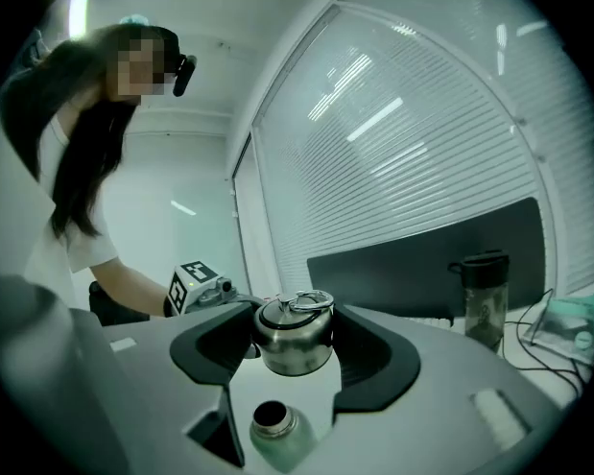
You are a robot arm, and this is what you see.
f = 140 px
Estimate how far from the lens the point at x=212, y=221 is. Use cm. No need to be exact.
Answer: 165
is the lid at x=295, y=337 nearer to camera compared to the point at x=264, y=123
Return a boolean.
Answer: true
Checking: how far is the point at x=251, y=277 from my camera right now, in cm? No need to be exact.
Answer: 172
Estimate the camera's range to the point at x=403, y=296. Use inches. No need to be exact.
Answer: 13
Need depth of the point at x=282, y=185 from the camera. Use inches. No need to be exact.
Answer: 33
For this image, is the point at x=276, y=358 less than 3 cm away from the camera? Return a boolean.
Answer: false
